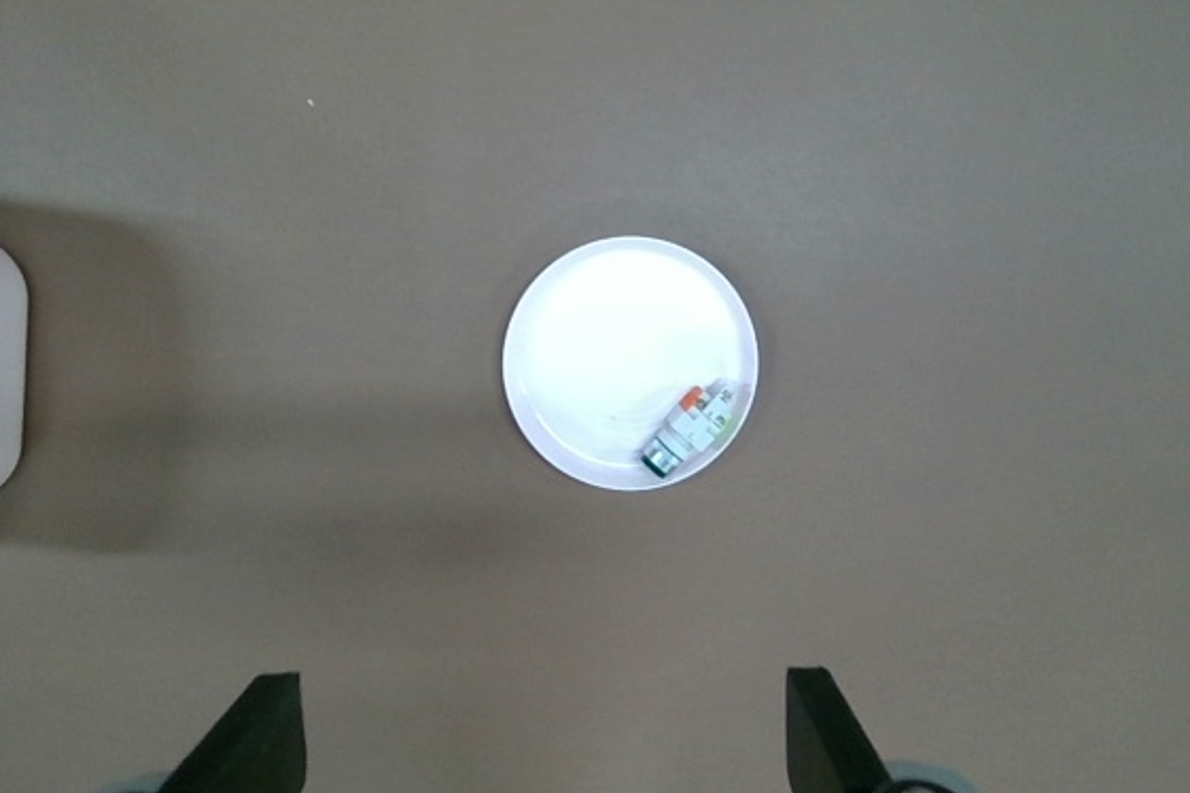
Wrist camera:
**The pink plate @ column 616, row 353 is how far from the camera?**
I'd say 610 millimeters.

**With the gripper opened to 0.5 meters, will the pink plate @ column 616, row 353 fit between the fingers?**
Yes.

